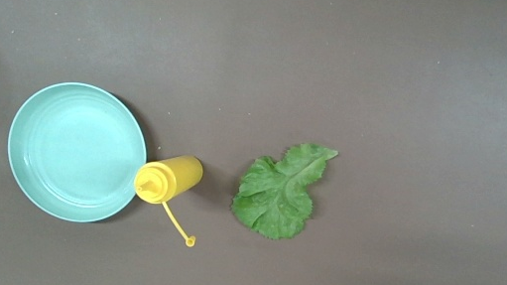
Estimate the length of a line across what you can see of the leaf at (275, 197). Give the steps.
Actual size ≈ 14.2 cm
Edge pixels: (260, 233), (299, 145)
Apparent size = √((299 - 260)² + (233 - 145)²) = 96 px
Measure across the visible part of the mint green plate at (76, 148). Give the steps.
Actual size ≈ 19.6 cm
Edge pixels: (54, 215), (96, 88)
Apparent size = √((96 - 54)² + (215 - 88)²) = 134 px
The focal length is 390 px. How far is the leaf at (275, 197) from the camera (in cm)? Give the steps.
Distance = focal length · actual size / apparent size = 390 · 14.2 / 96 = 57.7 cm
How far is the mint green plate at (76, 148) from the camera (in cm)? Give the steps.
Distance = focal length · actual size / apparent size = 390 · 19.6 / 134 = 57.0 cm
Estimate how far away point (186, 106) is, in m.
0.555
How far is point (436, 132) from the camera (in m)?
0.551
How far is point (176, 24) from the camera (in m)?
0.539
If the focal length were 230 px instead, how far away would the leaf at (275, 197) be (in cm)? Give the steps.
Distance = focal length · actual size / apparent size = 230 · 14.2 / 96 = 34.0 cm
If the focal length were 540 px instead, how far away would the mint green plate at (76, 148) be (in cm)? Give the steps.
Distance = focal length · actual size / apparent size = 540 · 19.6 / 134 = 79.0 cm
